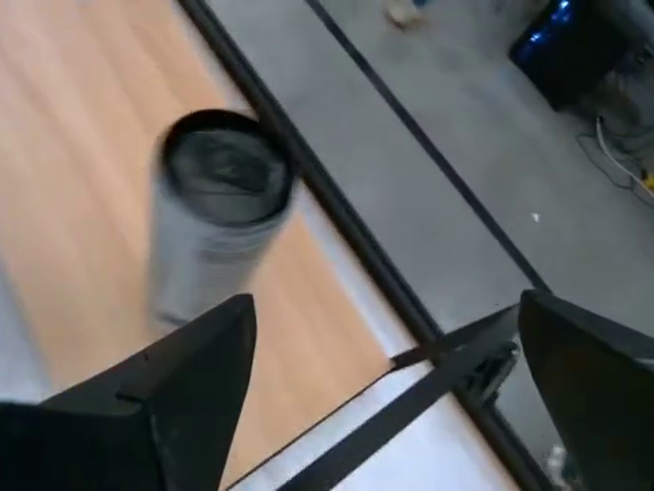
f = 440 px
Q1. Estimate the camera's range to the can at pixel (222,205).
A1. From where the picture was taken, the can at pixel (222,205) is about 16.6 centimetres away.

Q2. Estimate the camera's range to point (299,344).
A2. From where the picture was taken, point (299,344) is about 31.3 centimetres away.

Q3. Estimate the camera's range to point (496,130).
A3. From where the picture was taken, point (496,130) is about 215.2 centimetres away.

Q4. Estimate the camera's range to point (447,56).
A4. From where the picture was taken, point (447,56) is about 230.7 centimetres away.

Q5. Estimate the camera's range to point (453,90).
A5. From where the picture was taken, point (453,90) is about 217.0 centimetres away.

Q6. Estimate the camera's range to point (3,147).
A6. From where the picture was taken, point (3,147) is about 30.1 centimetres away.

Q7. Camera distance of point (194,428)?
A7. In this image, the depth of point (194,428) is roughly 7.4 centimetres.

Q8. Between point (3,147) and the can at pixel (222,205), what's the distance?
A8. Straight-line distance, point (3,147) to the can at pixel (222,205): 22.8 centimetres.

